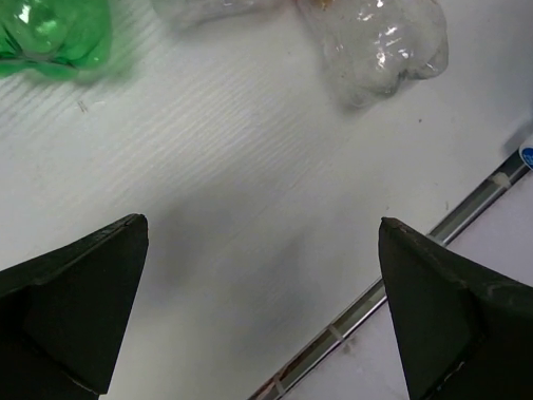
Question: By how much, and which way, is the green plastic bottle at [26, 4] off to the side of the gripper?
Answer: Left by 8.3 centimeters

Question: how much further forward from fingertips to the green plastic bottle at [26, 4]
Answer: 5.7 centimeters

